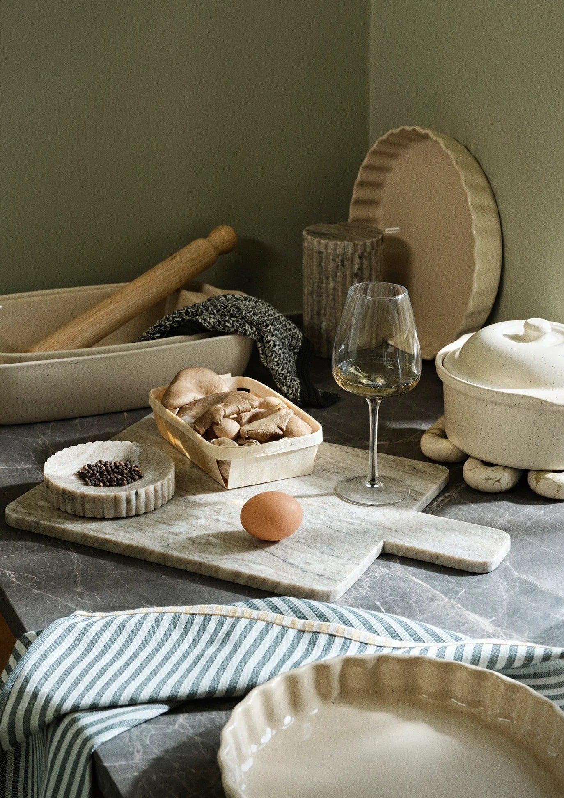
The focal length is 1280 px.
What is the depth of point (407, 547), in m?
1.18
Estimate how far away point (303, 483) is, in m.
1.30
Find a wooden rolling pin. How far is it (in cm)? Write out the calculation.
Pixel: (140, 293)
Endpoints: (28, 350), (236, 234)
Size in pixels = sqrt((236 - 28)^2 + (350 - 234)^2) = 238 px
Physical size: about 29.6 cm
Distance = focal length * physical size / size in pixels = 1280 * 29.6 / 238 = 159.2 cm
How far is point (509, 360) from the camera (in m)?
1.27
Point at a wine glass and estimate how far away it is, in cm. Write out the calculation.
Pixel: (376, 372)
Endpoints: (371, 506), (378, 282)
Size in pixels = sqrt((378 - 371)^2 + (506 - 282)^2) = 224 px
Physical size: about 21.3 cm
Distance = focal length * physical size / size in pixels = 1280 * 21.3 / 224 = 121.7 cm
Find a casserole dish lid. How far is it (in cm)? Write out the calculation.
Pixel: (511, 358)
Endpoints: (444, 357), (562, 358)
Size in pixels = sqrt((562 - 444)^2 + (358 - 357)^2) = 118 px
Physical size: about 11.8 cm
Distance = focal length * physical size / size in pixels = 1280 * 11.8 / 118 = 128.0 cm
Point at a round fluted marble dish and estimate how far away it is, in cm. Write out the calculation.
Pixel: (112, 496)
Endpoints: (44, 482), (174, 479)
Size in pixels = sqrt((174 - 44)^2 + (482 - 479)^2) = 130 px
Physical size: about 12.5 cm
Distance = focal length * physical size / size in pixels = 1280 * 12.5 / 130 = 123.1 cm
